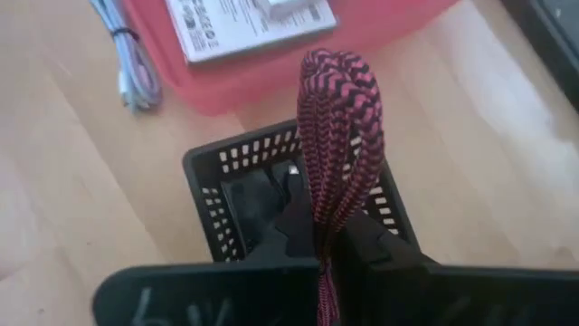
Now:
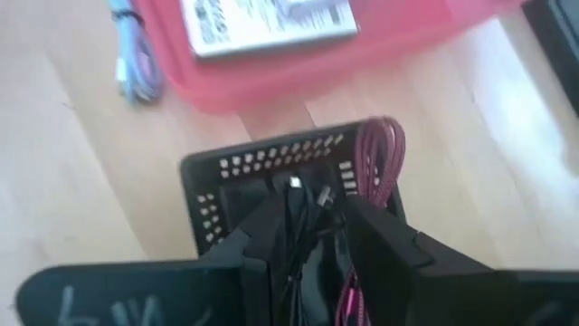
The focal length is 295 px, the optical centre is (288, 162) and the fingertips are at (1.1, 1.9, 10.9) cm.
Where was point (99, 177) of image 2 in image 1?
[110, 183]
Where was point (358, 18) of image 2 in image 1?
[337, 13]
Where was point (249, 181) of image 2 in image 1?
[249, 173]
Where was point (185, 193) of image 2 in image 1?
[190, 186]
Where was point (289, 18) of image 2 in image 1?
[272, 19]
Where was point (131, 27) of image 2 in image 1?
[128, 43]
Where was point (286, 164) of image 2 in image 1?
[282, 154]
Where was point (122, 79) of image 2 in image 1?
[124, 91]
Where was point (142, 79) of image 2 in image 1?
[142, 89]
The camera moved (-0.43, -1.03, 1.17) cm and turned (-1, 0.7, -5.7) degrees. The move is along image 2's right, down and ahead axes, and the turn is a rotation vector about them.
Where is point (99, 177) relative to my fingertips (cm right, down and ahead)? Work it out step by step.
Same point in image 1: (110, 183)
Lens distortion: small
With the camera's turn undone = (110, 183) rotated by (1, -0.7, 5.7) degrees = (104, 160)
Disparity in y = 160 − 177 = -17 px
Pixels from centre = 160 − 162 = -2 px
Depth = (focal length × move down − pixels from centre × move ahead) ÷ disparity = (295 × (-1.03) − (-2) × 1.17) ÷ (-17) = (-303.85 − (-2.34)) ÷ (-17) = -301.51 ÷ (-17) = 17.7 cm
Right of the camera ≈ -11.5 cm
Down from the camera ≈ 0.9 cm
Offset = (right, down, depth) − fingertips = (-11.5, 0.9, 17.7) − (1.1, 1.9, 10.9) = (-12.6, -1.0, 6.8) cm
Between the fingers? no
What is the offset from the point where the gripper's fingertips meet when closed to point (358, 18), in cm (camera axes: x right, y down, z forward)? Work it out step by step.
Same point in image 1: (337, 13)
Lens distortion: small
With the camera's turn undone = (337, 13) rotated by (1, -0.7, 5.7) degrees = (349, 12)
Disparity in x = 349 − 358 = -9 px, too small to triangulate
Depth by eye ≈ 23.3 cm
Right of the camera = (x − centre x) × depth ÷ focal length = (358 − 288) × 23.3 ÷ 295 = 5.5 cm
Down from the camera = (y − centre y) × depth ÷ focal length = (18 − 162) × 23.3 ÷ 295 = -11.4 cm
Offset = (right, down, depth) − fingertips = (5.5, -11.4, 23.3) − (1.1, 1.9, 10.9) = (4.4, -13.3, 12.4) cm
Between the fingers? no
